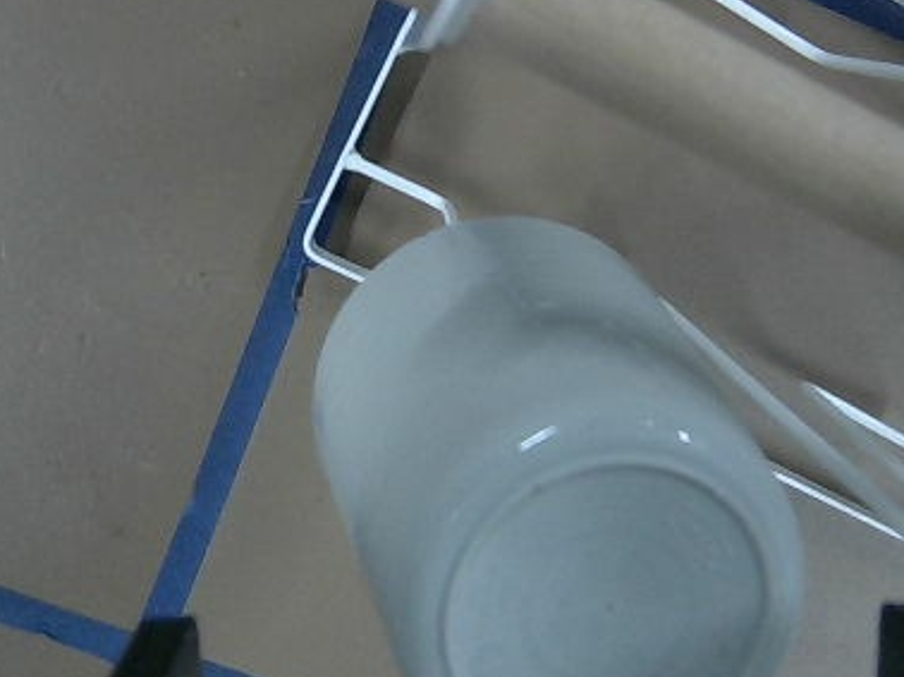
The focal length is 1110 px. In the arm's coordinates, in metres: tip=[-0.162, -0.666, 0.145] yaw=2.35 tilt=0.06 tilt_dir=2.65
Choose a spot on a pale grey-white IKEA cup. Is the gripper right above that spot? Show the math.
Pale grey-white IKEA cup: at (556, 572)
Spot straight below the gripper: (533, 643)
Gap right in the image ~ 0.001 m
Gap up in the image ~ 0.018 m
Image right, in the arm's axes = (cos(yaw), sin(yaw)) = (cos(2.35), sin(2.35)) = (-0.703, 0.711)
Image up, in the arm's axes = (-sin(yaw), cos(yaw)) = (-0.711, -0.703)
Move = gap right * image right + gap up * image up = 0.001 * (-0.703, 0.711) + 0.018 * (-0.711, -0.703) = (-0.014, -0.012) m
Target = tip + move = (-0.162, -0.666) + (-0.014, -0.012) = (-0.176, -0.678) m
Length of the move = sqrt((-0.014)**2 + (-0.012)**2) = 0.018 m
Lined up (within 0.02 m)? 0.018 < 0.02, so yes
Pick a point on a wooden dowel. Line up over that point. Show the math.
Wooden dowel: at (756, 116)
Spot straight below the gripper: (533, 643)
Gap right in the image ~ 0.021 m
Gap up in the image ~ 0.075 m
Image right, in the arm's axes = (cos(yaw), sin(yaw)) = (cos(2.35), sin(2.35)) = (-0.703, 0.711)
Image up, in the arm's axes = (-sin(yaw), cos(yaw)) = (-0.711, -0.703)
Move = gap right * image right + gap up * image up = 0.021 * (-0.703, 0.711) + 0.075 * (-0.711, -0.703) = (-0.068, -0.038) m
Target = tip + move = (-0.162, -0.666) + (-0.068, -0.038) = (-0.230, -0.704) m
Length of the move = sqrt((-0.068)**2 + (-0.038)**2) = 0.078 m
Lined up already (within 0.02 m)? 0.078 >= 0.02, so no
